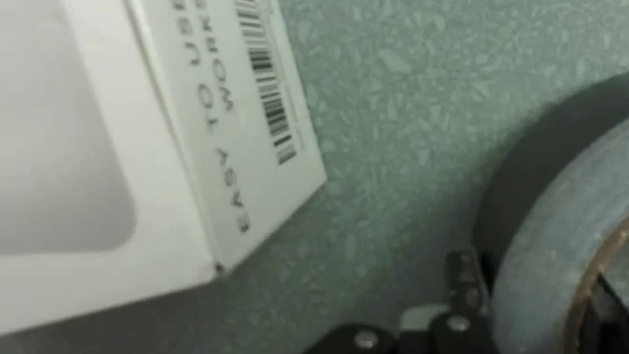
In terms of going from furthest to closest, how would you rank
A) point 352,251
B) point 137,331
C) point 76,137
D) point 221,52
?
point 137,331 > point 352,251 > point 221,52 > point 76,137

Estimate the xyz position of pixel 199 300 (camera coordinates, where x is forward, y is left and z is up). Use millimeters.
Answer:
(227, 39, -43)

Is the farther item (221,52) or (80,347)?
(80,347)

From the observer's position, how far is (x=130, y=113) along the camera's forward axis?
0.12 meters

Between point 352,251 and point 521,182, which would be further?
point 352,251

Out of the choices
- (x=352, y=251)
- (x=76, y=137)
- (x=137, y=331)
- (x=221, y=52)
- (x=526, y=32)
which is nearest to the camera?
(x=76, y=137)

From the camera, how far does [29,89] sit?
120 mm

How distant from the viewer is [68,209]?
12.3cm

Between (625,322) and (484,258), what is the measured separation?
43 mm

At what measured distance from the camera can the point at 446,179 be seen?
19.8cm

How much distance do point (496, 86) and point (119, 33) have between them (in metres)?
0.11

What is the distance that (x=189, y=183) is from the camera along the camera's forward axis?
0.389 feet

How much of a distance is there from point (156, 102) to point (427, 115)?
101mm

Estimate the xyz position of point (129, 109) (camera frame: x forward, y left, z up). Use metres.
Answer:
(0.117, 0.031, 0.011)

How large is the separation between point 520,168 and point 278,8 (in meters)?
0.09

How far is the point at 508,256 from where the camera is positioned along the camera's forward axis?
0.13m

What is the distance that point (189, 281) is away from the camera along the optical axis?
0.399 feet

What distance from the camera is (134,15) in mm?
114

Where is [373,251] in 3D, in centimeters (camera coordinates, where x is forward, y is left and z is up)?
(20.9, -2.0, -2.4)

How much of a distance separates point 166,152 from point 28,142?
25mm

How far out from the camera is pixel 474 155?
194mm

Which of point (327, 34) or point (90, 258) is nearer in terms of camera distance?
point (90, 258)
